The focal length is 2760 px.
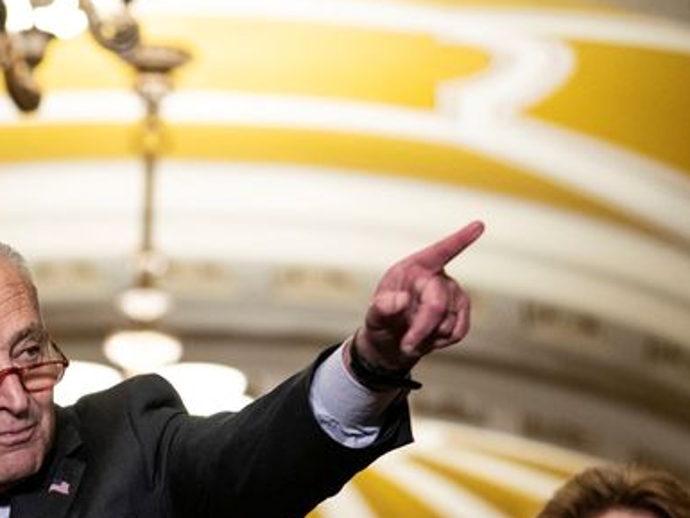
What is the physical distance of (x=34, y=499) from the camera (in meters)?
3.06

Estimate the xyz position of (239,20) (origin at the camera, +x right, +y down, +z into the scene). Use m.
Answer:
(-0.44, -1.00, 11.54)

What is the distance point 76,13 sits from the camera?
777 centimetres

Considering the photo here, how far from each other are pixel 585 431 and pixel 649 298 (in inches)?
94.9

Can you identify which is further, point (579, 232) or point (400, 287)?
point (579, 232)

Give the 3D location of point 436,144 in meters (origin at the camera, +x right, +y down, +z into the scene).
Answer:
(0.43, -0.54, 13.09)

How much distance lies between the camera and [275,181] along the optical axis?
45.4ft

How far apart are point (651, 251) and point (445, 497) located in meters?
9.43

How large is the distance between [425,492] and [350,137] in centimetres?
1018

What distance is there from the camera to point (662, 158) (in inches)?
485

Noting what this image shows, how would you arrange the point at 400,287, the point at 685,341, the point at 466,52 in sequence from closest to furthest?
the point at 400,287 → the point at 466,52 → the point at 685,341

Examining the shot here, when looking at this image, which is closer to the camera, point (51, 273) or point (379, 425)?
point (379, 425)

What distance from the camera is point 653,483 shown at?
4.10 metres

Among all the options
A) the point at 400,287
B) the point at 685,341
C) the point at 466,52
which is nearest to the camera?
the point at 400,287

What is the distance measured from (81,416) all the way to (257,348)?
494 inches

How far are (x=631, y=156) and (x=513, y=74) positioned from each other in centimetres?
89

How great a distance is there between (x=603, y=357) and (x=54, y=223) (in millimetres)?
3146

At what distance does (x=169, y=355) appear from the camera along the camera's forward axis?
459 inches

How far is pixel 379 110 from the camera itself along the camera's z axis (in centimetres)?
1273

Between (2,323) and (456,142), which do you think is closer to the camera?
(2,323)

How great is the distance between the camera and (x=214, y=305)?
15.3m

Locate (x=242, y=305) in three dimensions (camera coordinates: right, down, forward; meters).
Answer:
(-0.56, 0.26, 15.24)

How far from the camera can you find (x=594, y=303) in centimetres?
1414
